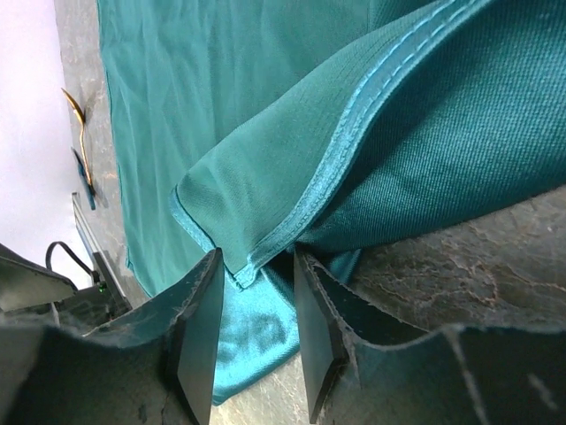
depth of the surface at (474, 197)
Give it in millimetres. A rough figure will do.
97

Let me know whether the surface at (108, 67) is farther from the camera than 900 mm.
no

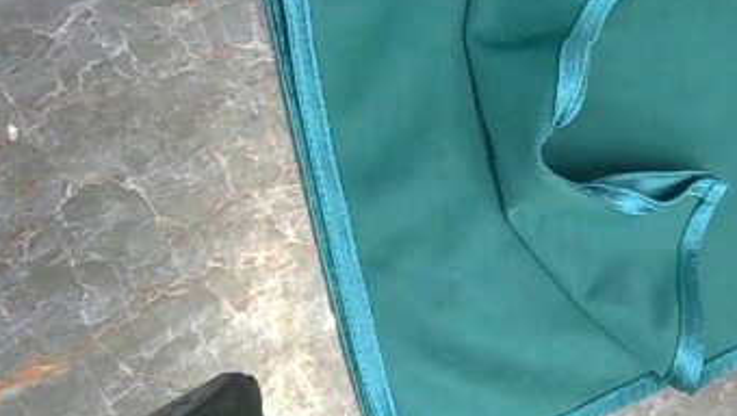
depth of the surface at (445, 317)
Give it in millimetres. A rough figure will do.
324

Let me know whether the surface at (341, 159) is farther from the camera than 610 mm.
no

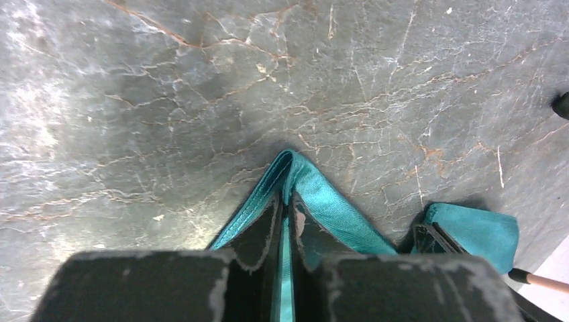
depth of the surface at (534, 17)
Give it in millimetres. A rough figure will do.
166

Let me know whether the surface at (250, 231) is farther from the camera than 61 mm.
yes

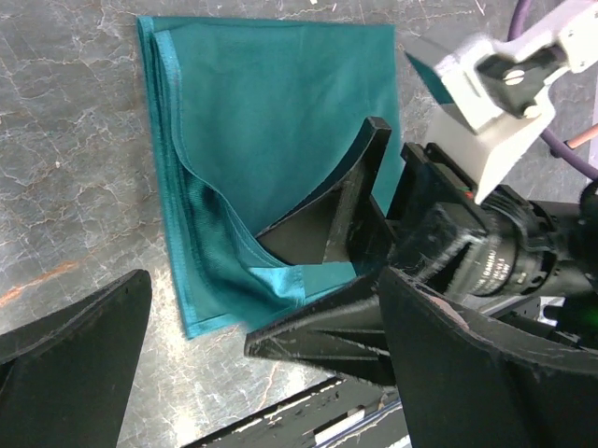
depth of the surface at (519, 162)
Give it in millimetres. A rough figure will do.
579

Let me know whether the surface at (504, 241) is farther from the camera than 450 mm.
no

